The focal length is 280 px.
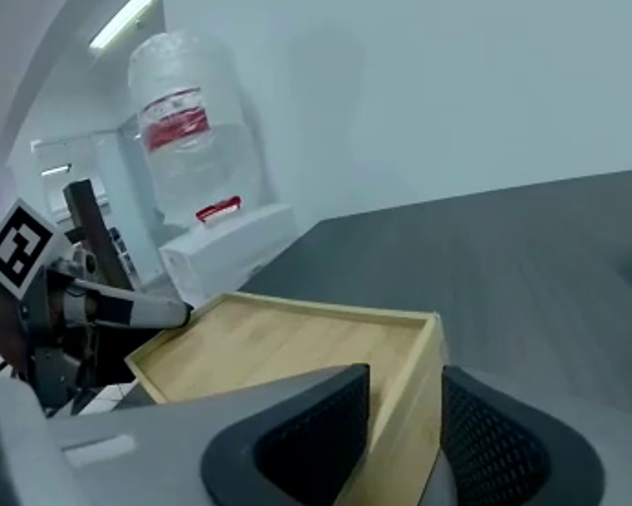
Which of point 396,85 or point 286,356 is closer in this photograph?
point 286,356

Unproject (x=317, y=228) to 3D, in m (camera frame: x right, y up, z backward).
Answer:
(0.003, 0.068, -0.779)

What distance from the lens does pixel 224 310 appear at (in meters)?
0.266

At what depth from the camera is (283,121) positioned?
76.2cm

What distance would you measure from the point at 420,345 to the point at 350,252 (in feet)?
1.346

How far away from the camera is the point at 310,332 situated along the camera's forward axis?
7.33 inches

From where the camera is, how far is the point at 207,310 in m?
0.274

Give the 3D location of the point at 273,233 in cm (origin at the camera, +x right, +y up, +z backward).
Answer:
(-10.3, 4.6, -69.8)

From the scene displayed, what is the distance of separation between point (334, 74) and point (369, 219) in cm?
38.8

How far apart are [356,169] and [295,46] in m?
0.372

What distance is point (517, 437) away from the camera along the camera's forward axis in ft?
0.165

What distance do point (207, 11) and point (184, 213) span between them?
628 mm

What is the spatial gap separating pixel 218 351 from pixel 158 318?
0.220ft

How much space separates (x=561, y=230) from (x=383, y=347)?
14.66 inches

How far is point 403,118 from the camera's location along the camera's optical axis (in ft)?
2.031

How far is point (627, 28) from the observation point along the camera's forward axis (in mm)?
256

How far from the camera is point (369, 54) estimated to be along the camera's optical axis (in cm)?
58.6

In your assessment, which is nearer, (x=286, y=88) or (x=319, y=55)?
(x=319, y=55)

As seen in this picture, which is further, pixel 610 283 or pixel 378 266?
pixel 378 266

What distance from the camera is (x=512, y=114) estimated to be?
49.5cm

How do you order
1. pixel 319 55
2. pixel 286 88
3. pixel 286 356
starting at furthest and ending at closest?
pixel 286 88
pixel 319 55
pixel 286 356

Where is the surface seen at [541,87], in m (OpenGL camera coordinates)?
(0.493, 0.397, -0.434)

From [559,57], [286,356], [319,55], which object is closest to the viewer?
[286,356]
